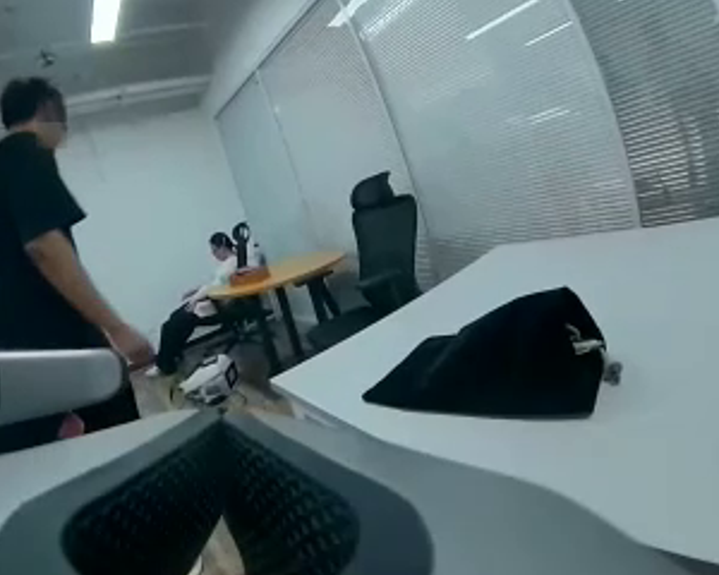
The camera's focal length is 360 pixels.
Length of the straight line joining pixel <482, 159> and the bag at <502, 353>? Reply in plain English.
About 142 cm apart.
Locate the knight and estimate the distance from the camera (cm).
I can't tell, because I don't see any knight.
